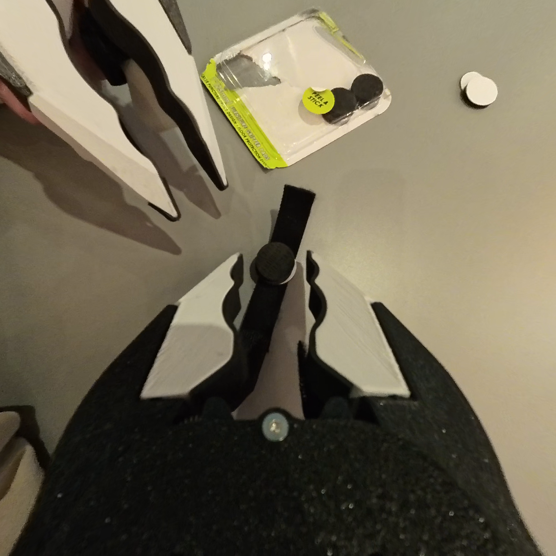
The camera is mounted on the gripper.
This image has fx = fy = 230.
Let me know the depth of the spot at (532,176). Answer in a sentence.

The z-distance from the camera to the spot at (532,176) is 0.186 m.

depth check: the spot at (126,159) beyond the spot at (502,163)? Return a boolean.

false

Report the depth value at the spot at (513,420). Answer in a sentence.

In camera coordinates, the spot at (513,420) has a depth of 0.154 m.

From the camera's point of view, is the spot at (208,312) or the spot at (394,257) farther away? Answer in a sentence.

As for the spot at (394,257) and the spot at (208,312), the farther away is the spot at (394,257).

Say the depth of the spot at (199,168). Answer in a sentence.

Measured from the camera, the spot at (199,168) is 0.185 m away.

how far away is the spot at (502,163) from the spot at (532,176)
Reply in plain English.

Straight-line distance, the spot at (532,176) to the spot at (502,163): 0.024 m.

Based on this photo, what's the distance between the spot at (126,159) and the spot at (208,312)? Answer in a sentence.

Between the spot at (126,159) and the spot at (208,312), the distance is 0.081 m.

